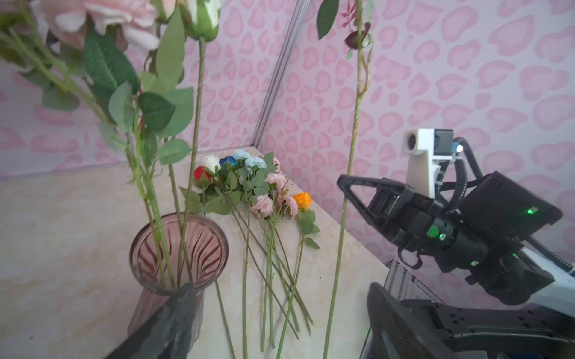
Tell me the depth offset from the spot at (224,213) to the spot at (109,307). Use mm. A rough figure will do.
Roughly -237 mm.

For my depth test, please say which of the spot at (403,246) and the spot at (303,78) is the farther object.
The spot at (303,78).

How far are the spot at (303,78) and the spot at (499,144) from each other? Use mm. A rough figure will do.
Roughly 613 mm.

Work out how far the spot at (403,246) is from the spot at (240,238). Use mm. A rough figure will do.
Roughly 384 mm.

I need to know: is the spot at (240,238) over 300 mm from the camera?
Yes.

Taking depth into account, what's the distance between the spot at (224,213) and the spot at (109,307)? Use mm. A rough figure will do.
Roughly 285 mm.

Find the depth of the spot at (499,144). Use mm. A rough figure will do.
Roughly 509 mm.

